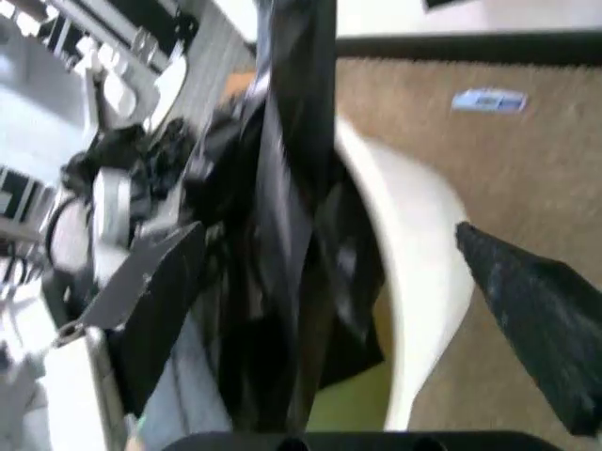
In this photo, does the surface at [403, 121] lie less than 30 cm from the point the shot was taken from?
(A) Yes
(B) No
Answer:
B
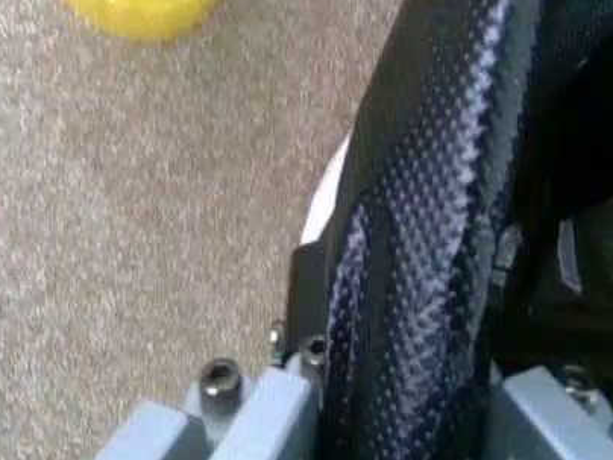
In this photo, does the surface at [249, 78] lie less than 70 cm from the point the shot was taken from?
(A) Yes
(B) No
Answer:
A
